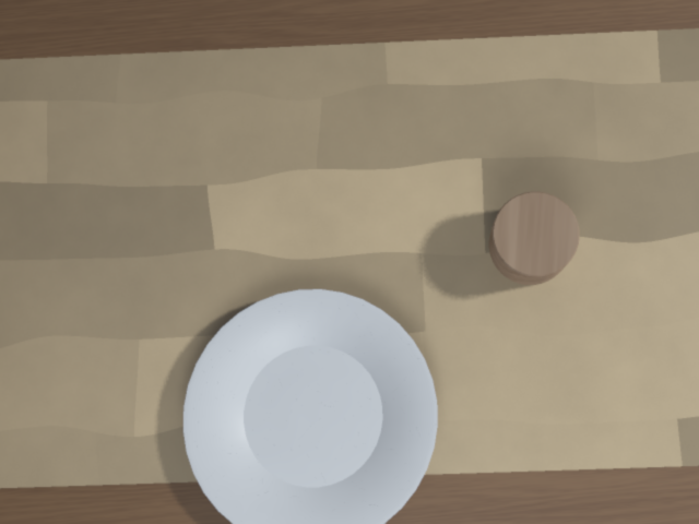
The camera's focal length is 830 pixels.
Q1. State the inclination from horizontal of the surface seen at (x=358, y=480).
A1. approx. 28°

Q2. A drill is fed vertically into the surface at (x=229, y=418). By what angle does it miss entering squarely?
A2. approx. 28°

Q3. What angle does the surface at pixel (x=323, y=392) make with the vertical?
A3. approx. 90°

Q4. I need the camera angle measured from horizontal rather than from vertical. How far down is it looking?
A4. approx. 79°

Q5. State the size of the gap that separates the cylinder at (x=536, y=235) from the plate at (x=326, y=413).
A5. approx. 0.07 meters

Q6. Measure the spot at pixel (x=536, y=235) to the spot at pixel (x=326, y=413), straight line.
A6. approx. 0.16 meters

